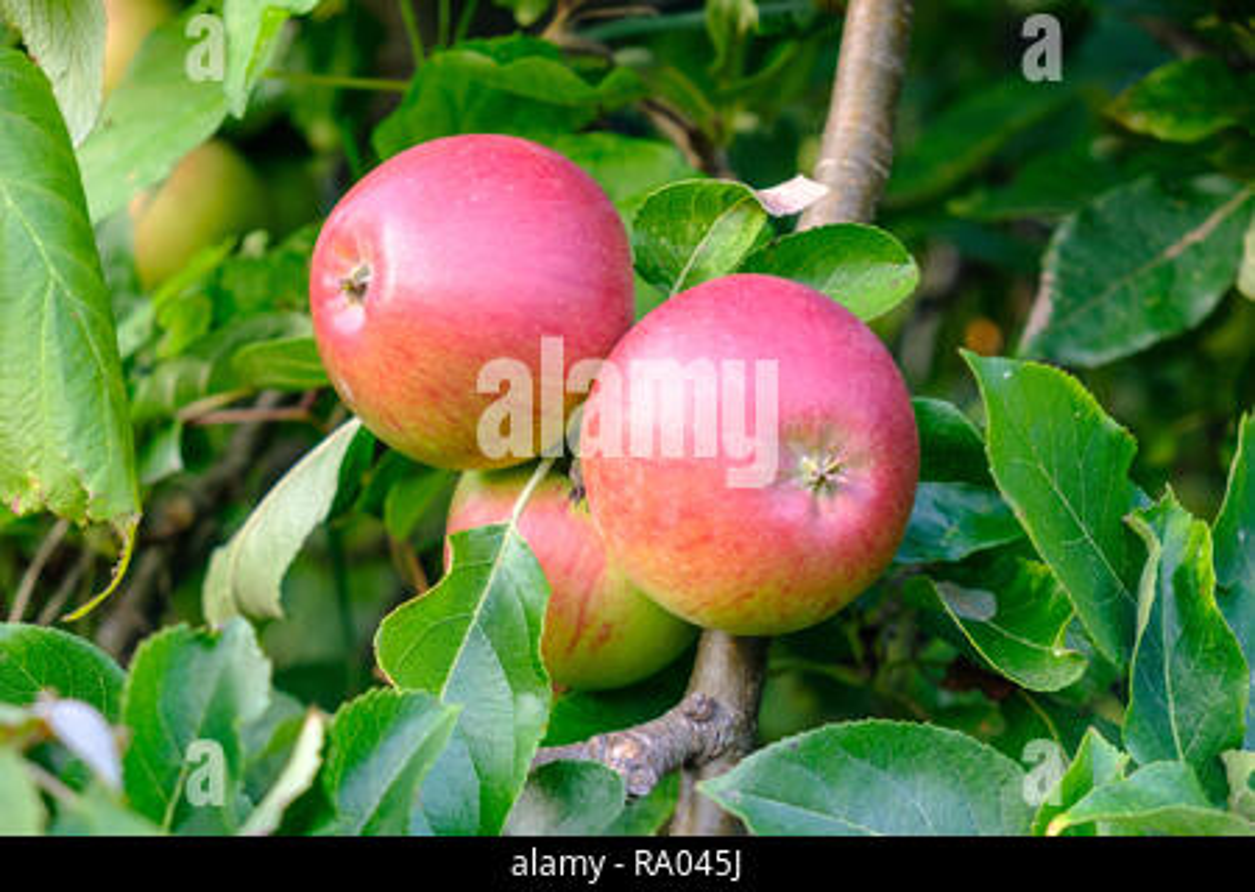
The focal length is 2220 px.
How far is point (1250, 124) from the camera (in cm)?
67.0
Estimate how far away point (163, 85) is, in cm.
61.3
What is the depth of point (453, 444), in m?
0.498
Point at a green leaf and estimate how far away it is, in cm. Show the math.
Pixel: (877, 784)
Opposite edges: (704, 784), (1022, 787)
Span in pixels = √((1022 - 704)² + (787 - 784)²) = 318 px
Actual span ≈ 6.4 cm
Depth = focal length × actual span / span in pixels = 2220 × 6.4 / 318 = 44.7 cm
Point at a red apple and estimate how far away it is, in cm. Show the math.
Pixel: (787, 489)
Opposite edges: (748, 277), (754, 634)
Span in pixels = √((754 - 748)² + (634 - 277)²) = 357 px
Actual span ≈ 7.5 cm
Depth = focal length × actual span / span in pixels = 2220 × 7.5 / 357 = 46.6 cm
